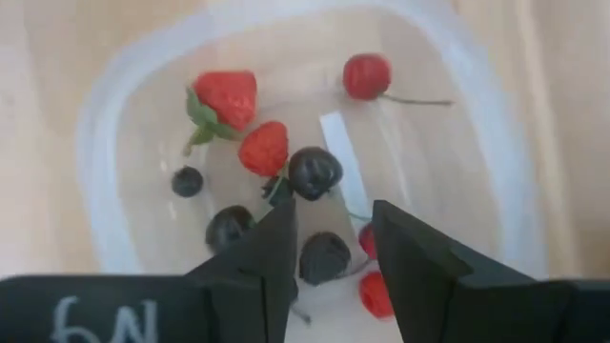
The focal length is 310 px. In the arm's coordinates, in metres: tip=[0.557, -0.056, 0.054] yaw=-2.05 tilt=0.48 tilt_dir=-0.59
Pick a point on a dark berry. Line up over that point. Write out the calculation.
Dark berry: at (324, 256)
Going straight down, the gripper lands at: (320, 219)
Gap right in the picture ≈ 0.001 m
Gap up in the picture ≈ -0.017 m
Picture right, in the arm's axes = (cos(yaw), sin(yaw)) = (cos(-2.05), sin(-2.05)) = (-0.461, -0.887)
Picture up, in the arm's axes = (-sin(yaw), cos(yaw)) = (0.887, -0.461)
Move = gap right × picture right + gap up × picture up = 0.001 × (-0.461, -0.887) + (-0.017) × (0.887, -0.461) = (-0.016, 0.007) m
Target = tip + move = (0.557, -0.056) + (-0.016, 0.007) = (0.541, -0.049) m
Distance to move = √((-0.016)² + 0.007²) = 0.017 m
Lined up before the move (within 0.02 m)? 0.017 < 0.02, so yes
